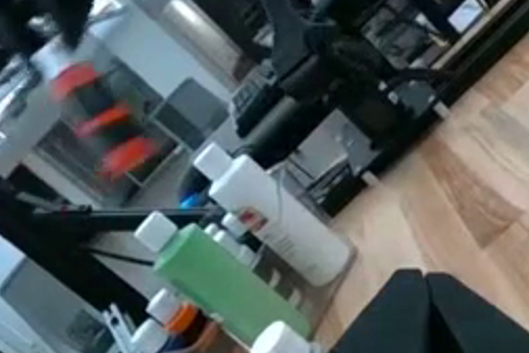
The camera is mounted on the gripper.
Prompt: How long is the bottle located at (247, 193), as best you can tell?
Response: That's around 7 in.

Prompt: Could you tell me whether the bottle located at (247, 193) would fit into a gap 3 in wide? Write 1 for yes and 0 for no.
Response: 1

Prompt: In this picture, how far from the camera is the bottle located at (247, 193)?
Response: About 23 in.

